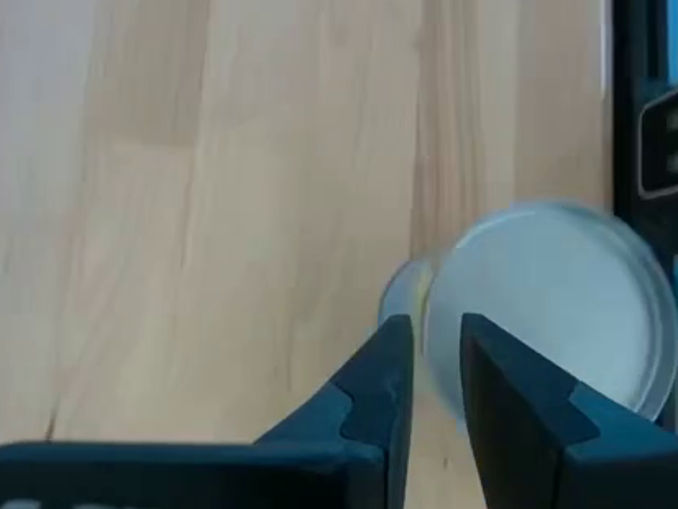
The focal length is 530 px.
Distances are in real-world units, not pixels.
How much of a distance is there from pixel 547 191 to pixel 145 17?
0.643 ft

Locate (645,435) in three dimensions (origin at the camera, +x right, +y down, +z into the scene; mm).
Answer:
(35, 21, 58)

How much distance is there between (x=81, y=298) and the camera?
0.223 m

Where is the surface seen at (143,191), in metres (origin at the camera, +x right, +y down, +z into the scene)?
(-0.081, -0.027, 0.229)

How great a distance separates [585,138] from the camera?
9.60 inches

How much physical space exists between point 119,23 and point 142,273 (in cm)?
10.9

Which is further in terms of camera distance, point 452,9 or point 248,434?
point 452,9

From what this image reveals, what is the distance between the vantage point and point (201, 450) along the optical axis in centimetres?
3.7

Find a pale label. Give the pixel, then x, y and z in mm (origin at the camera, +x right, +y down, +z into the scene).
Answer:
(550, 311), at (53, 14, 130)

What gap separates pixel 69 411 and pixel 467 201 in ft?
0.611

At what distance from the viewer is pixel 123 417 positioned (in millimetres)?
220

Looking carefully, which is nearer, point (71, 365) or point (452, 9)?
point (71, 365)

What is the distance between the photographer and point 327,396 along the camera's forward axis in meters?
0.071

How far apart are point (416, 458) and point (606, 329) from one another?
12.0cm

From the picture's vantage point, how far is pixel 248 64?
237 millimetres

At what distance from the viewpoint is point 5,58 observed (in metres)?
0.232

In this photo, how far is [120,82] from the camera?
0.766ft
